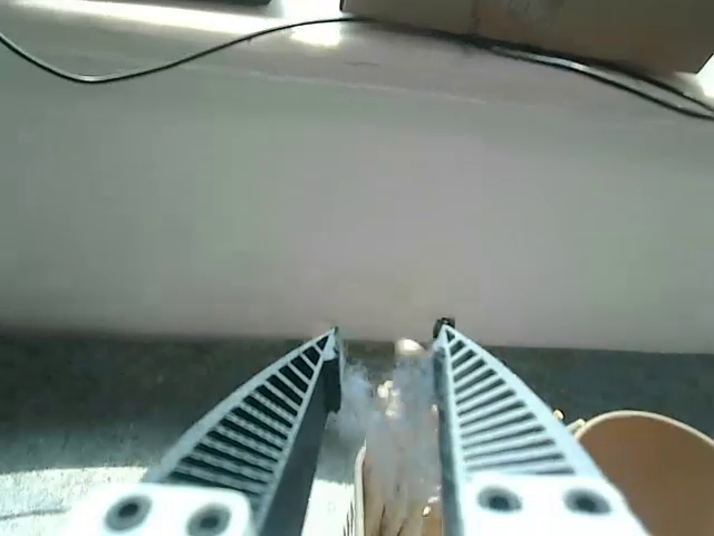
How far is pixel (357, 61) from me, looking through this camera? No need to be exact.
The depth is 0.23 m.
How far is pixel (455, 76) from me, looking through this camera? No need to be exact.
The depth is 0.24 m.
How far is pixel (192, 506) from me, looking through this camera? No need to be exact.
The depth is 0.07 m.
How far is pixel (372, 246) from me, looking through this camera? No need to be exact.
The depth is 0.36 m.
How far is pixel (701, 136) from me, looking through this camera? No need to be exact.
The depth is 0.30 m.
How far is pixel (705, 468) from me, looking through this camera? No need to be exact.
The depth is 0.19 m.
